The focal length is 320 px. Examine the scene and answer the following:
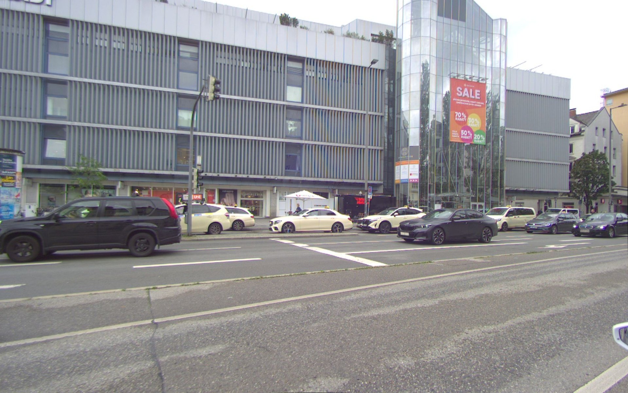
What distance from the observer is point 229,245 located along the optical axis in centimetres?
1119

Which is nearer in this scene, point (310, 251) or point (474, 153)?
point (310, 251)

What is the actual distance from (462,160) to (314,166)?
16.5 m

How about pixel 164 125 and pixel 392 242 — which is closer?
pixel 392 242

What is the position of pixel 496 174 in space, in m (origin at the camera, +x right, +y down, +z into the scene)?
(20.73, -2.70, 37.03)

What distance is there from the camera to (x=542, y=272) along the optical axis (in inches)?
257

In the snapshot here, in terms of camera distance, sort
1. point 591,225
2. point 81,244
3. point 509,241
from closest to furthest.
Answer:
point 81,244, point 509,241, point 591,225

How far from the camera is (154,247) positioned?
9193 mm

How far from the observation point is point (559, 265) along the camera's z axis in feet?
24.2

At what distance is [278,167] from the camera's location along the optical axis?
116ft

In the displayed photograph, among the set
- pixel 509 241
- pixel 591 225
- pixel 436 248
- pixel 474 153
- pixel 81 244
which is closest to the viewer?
pixel 81 244

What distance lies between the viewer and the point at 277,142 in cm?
3602

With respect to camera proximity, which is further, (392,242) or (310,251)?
(392,242)

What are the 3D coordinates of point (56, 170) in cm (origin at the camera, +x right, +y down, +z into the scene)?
(-2406, -254, 2984)

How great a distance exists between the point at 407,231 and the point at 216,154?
25342 mm

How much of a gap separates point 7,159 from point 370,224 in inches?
785

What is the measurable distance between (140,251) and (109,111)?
2735cm

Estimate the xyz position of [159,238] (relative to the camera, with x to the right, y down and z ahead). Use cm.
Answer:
(-452, 111, 928)

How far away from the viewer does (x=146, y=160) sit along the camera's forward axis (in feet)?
105

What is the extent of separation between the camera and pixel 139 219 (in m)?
9.04

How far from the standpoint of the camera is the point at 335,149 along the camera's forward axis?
38125 mm

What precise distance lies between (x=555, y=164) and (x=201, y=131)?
4937 cm

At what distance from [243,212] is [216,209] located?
13.3 ft
